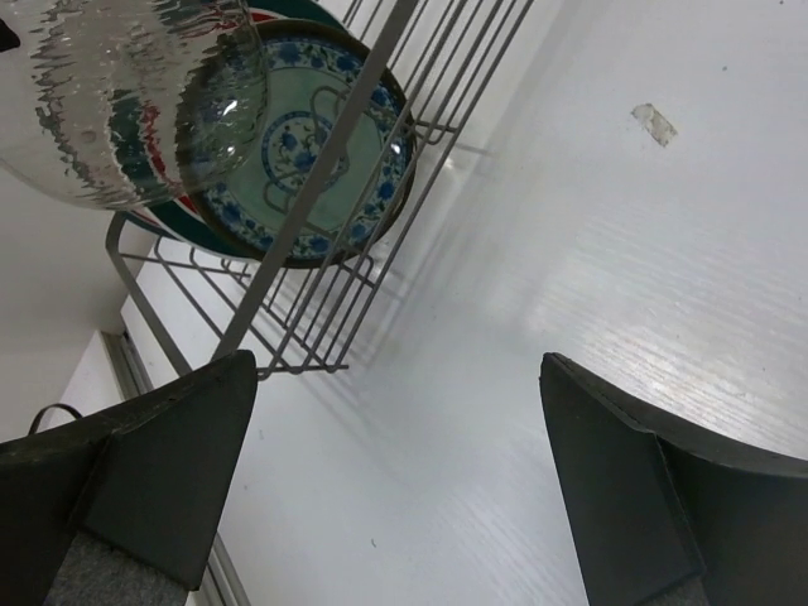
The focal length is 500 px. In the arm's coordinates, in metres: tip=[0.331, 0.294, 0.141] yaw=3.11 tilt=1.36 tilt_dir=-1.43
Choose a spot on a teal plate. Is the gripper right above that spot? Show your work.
Teal plate: pixel (316, 62)
Where the gripper would land: (569, 422)
Offset right in the image ≈ -0.090 m
Offset up in the image ≈ 0.216 m
Image right, in the arm's axes = (cos(yaw), sin(yaw)) = (cos(3.11), sin(3.11)) = (-1.000, 0.032)
Image up, in the arm's axes = (-sin(yaw), cos(yaw)) = (-0.032, -1.000)
Move = offset right * image right + offset up * image up = -0.090 * (-1.000, 0.032) + 0.216 * (-0.032, -1.000) = (0.083, -0.219) m
New position = tip + move = (0.331, 0.294) + (0.083, -0.219) = (0.414, 0.075) m
Distance to move = sqrt(0.083^2 + (-0.219)^2) = 0.234 m
Lined up (within 0.02 m)? 0.234 >= 0.02, so no
